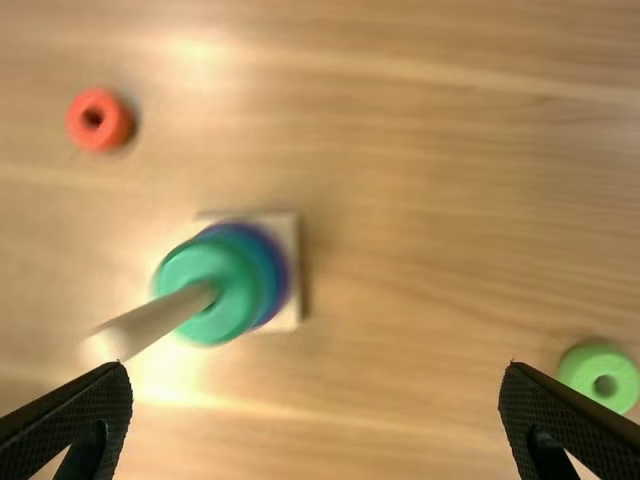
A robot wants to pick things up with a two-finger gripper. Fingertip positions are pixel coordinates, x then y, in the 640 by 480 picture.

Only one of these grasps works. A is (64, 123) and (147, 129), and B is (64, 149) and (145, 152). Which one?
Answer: A

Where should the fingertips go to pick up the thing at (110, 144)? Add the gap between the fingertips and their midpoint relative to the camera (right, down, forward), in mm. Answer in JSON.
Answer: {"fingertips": [[93, 164], [119, 84]], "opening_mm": 63, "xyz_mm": [-157, -89, 291]}

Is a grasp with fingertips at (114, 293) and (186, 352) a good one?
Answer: Yes

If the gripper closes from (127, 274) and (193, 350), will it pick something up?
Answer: Yes

